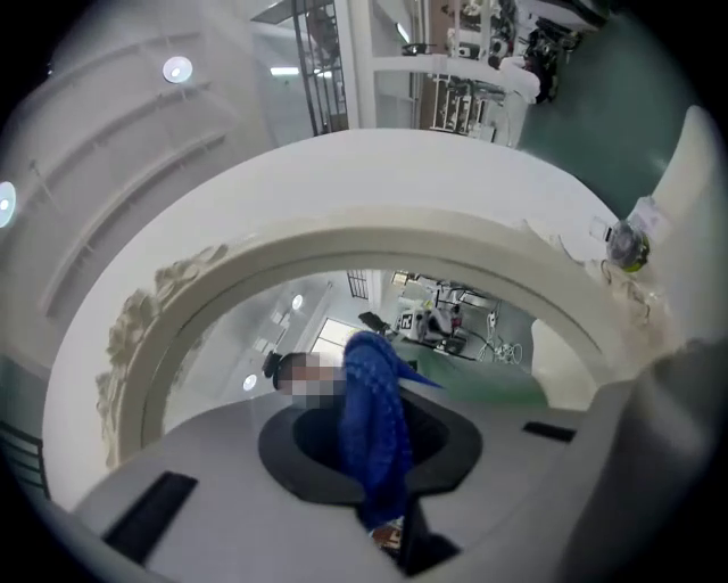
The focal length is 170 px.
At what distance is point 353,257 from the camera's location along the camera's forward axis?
0.193 metres

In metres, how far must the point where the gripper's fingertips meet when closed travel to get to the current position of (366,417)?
0.039

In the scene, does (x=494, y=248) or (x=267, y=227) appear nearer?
(x=494, y=248)

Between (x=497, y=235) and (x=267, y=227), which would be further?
(x=267, y=227)

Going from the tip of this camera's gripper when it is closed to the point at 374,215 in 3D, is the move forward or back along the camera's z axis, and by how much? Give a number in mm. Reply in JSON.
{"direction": "forward", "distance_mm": 63}

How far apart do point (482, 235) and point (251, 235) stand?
249 mm

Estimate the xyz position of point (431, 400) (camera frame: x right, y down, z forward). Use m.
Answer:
(0.033, 0.053, 0.072)

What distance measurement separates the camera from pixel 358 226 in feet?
0.546

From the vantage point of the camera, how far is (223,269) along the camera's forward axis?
0.524 feet

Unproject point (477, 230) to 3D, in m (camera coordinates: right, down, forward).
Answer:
(0.114, -0.060, 0.150)

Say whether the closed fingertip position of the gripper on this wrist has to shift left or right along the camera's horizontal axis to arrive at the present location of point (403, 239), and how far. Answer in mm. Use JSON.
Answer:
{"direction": "right", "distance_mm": 32}

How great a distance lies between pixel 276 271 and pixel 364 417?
181 millimetres

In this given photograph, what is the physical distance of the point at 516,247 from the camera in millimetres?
135

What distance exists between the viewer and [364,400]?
77mm

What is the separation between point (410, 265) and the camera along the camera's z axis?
0.191 metres

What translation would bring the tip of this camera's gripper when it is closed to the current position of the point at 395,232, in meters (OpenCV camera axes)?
(0.023, -0.110, 0.055)

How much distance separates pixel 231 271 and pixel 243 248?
3.0cm

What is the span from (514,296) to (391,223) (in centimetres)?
16.0

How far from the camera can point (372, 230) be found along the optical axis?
0.546ft

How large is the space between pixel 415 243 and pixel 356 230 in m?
0.061

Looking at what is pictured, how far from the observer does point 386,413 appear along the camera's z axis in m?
0.073

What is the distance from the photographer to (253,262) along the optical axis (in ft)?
0.565

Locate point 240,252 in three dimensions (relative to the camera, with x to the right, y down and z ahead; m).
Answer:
(-0.135, -0.041, 0.163)

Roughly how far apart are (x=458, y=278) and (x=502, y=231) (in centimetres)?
7.0
